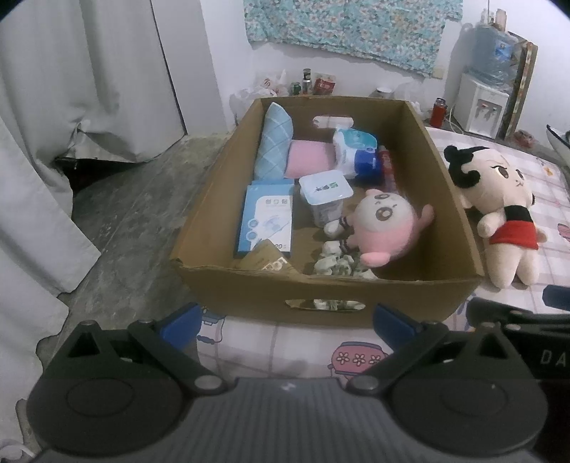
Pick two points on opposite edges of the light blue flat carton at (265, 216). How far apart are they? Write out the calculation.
True span ≈ 6.6 cm
Edge pixels: (242, 216), (292, 218)
Apparent span = √((292 - 242)² + (218 - 216)²) = 50 px
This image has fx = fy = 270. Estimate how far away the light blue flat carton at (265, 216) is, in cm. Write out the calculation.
Distance = focal length · true span / apparent span = 270 · 6.6 / 50 = 35.6 cm
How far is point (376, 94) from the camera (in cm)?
157.6
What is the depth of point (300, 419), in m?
0.047
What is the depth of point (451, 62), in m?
1.225
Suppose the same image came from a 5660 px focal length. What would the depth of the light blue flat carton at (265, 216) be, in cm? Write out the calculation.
Distance = focal length · true span / apparent span = 5660 · 6.6 / 50 = 747.1 cm
